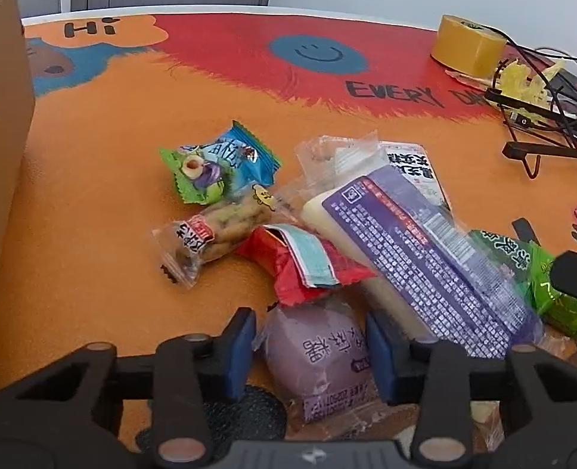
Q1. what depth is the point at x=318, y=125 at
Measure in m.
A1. 0.296 m

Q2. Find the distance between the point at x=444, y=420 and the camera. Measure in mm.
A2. 68 mm

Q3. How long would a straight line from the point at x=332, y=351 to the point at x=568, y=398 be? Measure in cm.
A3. 8.2 cm

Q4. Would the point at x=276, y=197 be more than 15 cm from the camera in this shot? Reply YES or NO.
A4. YES

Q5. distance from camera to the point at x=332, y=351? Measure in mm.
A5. 145 mm

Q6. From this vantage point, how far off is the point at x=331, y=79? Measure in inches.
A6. 13.9 in

